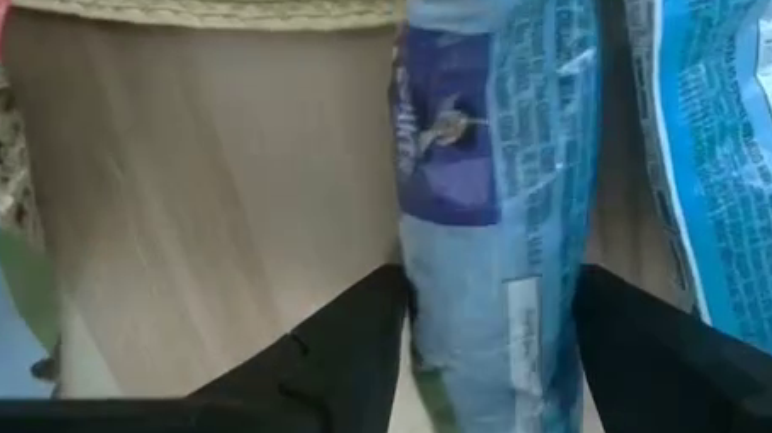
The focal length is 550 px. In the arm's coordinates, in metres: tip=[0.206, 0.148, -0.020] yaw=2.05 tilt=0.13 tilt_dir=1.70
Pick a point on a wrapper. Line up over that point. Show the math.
Wrapper: at (495, 306)
Going straight down, the gripper lands at: (490, 286)
Gap right in the image: about -0.004 m
Gap up in the image: about 0.011 m, after correcting for the viewing angle (in raw pixels, the point is below the landing spot)
Image right, in the arm's axes = (cos(yaw), sin(yaw)) = (cos(2.05), sin(2.05)) = (-0.461, 0.887)
Image up, in the arm's axes = (-sin(yaw), cos(yaw)) = (-0.887, -0.461)
Move = gap right * image right + gap up * image up = -0.004 * (-0.461, 0.887) + 0.011 * (-0.887, -0.461) = (-0.008, -0.009) m
Target = tip + move = (0.206, 0.148) + (-0.008, -0.009) = (0.198, 0.139) m
Distance to move = sqrt((-0.008)^2 + (-0.009)^2) = 0.012 m
Lined up before moving (within 0.02 m)? 0.012 < 0.02, so yes
